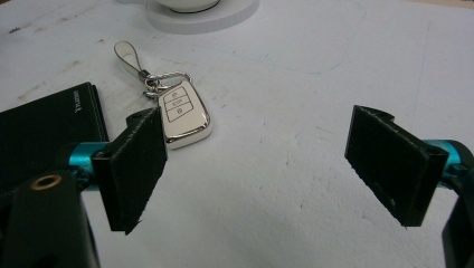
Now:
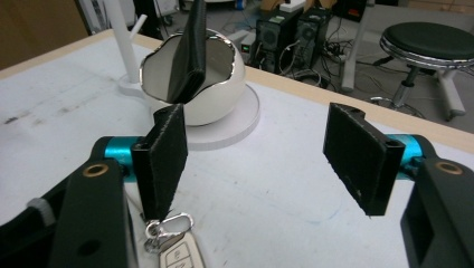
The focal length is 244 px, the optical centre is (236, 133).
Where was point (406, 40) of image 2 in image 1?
out of view
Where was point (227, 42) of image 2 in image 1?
out of view
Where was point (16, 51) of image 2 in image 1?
hidden
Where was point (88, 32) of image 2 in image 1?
out of view
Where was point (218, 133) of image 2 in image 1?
[215, 14]
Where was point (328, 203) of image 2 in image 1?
[330, 58]
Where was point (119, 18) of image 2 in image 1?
out of view
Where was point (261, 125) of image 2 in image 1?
[260, 11]
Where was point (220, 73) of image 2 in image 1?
out of view
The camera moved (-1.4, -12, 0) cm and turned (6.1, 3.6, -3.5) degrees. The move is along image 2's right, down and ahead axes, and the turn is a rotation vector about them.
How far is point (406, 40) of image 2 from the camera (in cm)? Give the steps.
Same point in image 1: out of view, so can't triangulate
Depth ≈ 82.9 cm
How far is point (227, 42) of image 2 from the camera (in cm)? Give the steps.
Same point in image 1: out of view, so can't triangulate
Depth ≈ 30.1 cm
